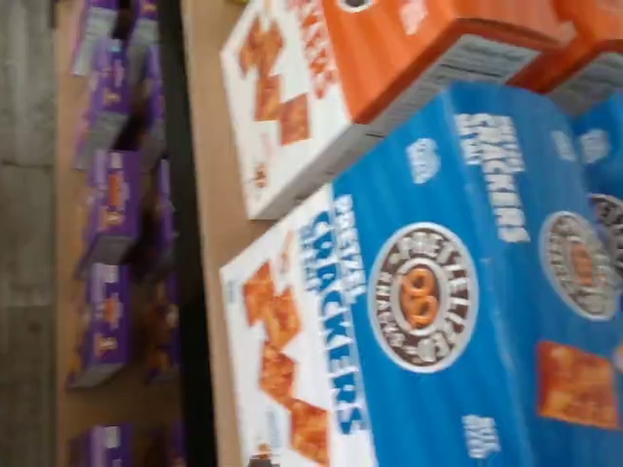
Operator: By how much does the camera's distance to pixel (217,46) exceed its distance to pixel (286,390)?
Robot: 14.5 cm
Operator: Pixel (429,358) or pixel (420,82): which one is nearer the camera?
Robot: pixel (429,358)
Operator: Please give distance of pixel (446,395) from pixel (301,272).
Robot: 11.0 cm
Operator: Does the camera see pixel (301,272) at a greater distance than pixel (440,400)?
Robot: yes
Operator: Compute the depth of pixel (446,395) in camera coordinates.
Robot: 21.0 cm
